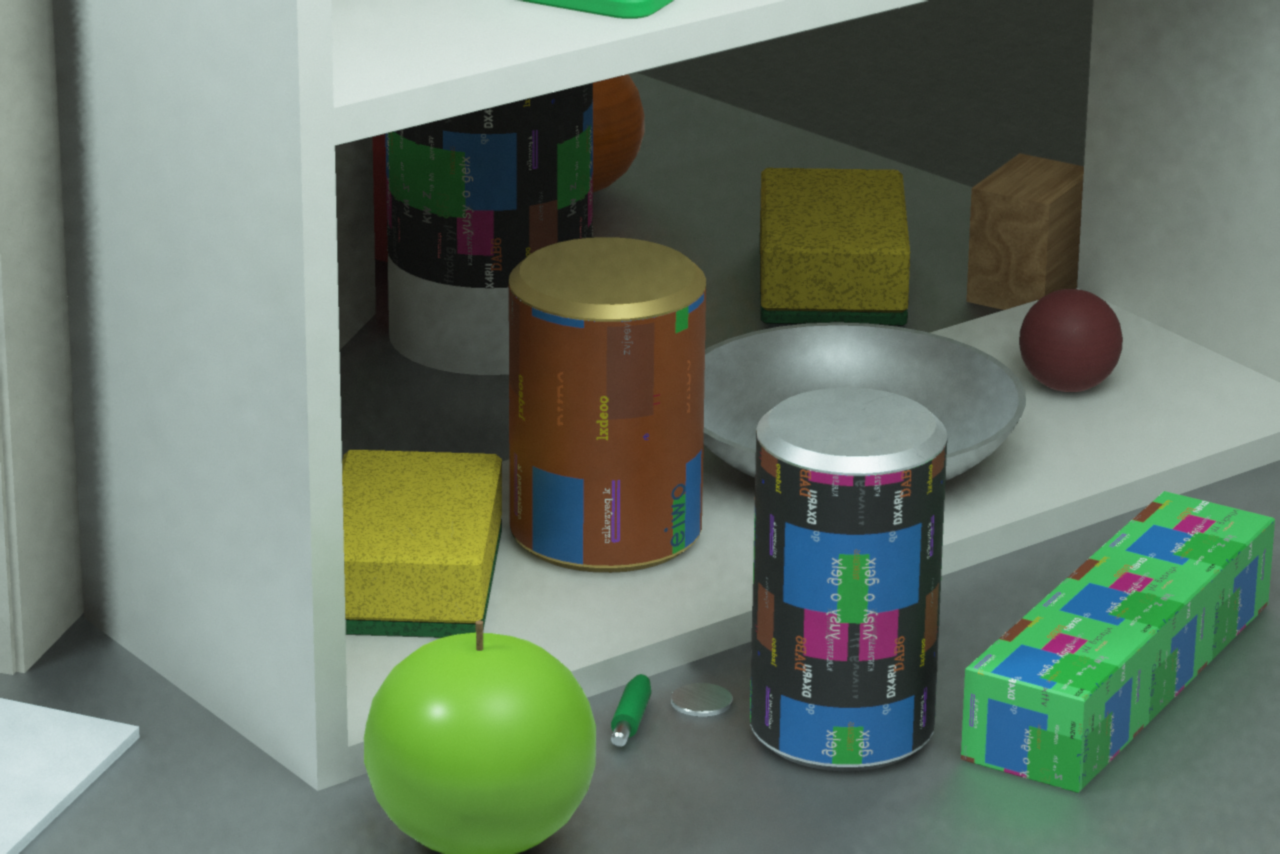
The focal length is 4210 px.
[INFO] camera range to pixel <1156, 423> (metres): 1.72
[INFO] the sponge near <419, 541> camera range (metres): 1.54
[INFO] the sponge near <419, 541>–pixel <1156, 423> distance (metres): 0.35
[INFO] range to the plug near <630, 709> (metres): 1.50
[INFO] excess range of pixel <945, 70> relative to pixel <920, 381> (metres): 3.04
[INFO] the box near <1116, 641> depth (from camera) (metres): 1.49
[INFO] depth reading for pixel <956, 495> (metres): 1.66
